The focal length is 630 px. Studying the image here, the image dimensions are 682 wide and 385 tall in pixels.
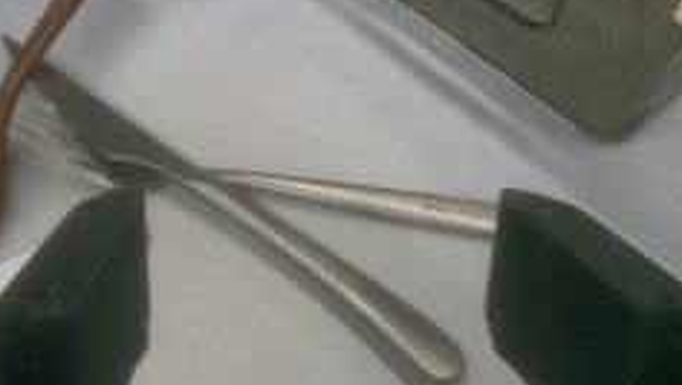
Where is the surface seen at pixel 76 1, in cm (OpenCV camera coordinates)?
(-11.0, -8.0, 24.9)

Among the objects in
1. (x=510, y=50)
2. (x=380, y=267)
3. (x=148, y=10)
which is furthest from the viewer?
(x=148, y=10)

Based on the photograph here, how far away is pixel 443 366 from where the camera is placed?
0.610 feet

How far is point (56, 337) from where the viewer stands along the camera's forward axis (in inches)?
2.49

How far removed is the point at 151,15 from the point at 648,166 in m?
0.211

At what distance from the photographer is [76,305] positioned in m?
0.065

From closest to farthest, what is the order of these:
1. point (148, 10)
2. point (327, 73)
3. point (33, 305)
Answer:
point (33, 305) → point (327, 73) → point (148, 10)

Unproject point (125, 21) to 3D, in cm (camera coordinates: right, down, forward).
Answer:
(-10.0, -7.9, 28.0)

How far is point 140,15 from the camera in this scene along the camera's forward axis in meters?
0.282

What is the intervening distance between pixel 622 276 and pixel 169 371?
6.15 inches

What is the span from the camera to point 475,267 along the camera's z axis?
209mm

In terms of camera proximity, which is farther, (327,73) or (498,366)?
(327,73)

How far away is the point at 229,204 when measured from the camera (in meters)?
0.218

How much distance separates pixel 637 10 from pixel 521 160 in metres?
0.063

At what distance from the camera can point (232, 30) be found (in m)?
0.272

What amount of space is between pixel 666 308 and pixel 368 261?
143 mm

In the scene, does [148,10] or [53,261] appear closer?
[53,261]

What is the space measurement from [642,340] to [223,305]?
0.155 metres

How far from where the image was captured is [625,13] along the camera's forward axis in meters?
0.184

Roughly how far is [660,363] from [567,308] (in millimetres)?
13

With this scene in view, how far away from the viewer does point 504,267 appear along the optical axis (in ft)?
0.324

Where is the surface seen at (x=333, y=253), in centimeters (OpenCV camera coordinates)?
(-0.3, 2.1, 21.5)

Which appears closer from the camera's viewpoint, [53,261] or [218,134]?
[53,261]
